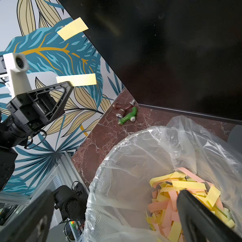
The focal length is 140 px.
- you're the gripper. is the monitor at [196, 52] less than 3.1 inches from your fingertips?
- No
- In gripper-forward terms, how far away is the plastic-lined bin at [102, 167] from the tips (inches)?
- Looks like 4.8 inches.
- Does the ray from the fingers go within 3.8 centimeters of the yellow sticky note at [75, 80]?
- No
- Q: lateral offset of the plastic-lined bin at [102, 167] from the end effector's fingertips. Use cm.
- Maybe 2.3 centimeters left.
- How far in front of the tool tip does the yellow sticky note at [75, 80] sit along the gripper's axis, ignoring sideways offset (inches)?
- 7.6 inches.
